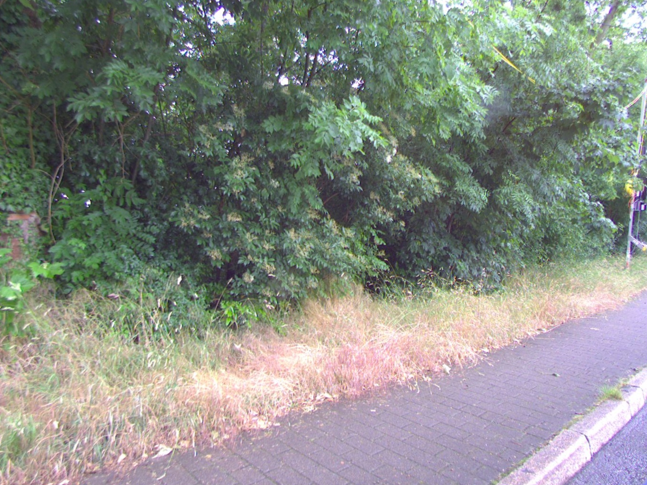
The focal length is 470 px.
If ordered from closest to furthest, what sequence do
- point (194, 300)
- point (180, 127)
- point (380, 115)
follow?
point (380, 115) → point (180, 127) → point (194, 300)

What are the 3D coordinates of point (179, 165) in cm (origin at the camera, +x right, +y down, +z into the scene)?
(-151, -77, 484)

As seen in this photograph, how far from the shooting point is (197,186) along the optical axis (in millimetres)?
4702

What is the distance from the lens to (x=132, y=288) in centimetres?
405

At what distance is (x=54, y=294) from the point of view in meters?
4.11

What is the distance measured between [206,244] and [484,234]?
6152mm

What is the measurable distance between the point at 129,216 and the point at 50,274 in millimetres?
1207

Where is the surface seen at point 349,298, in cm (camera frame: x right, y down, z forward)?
(35, 75, 662)

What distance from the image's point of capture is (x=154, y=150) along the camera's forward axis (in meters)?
4.31

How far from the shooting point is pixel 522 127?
8.39 meters

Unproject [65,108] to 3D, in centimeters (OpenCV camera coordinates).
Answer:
(-195, -97, 344)

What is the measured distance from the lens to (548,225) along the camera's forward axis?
39.4 feet

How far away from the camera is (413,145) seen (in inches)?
293

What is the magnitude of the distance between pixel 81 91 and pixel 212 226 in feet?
5.66

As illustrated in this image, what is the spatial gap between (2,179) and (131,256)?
123 cm

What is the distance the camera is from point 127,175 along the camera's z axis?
4588 mm

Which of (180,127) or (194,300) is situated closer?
(180,127)

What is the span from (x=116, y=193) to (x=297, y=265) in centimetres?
196

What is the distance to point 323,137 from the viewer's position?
3.59m

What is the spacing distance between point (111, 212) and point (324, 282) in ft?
9.72

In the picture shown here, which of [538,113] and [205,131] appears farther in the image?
[538,113]

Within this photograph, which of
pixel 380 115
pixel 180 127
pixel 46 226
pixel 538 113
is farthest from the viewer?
pixel 538 113
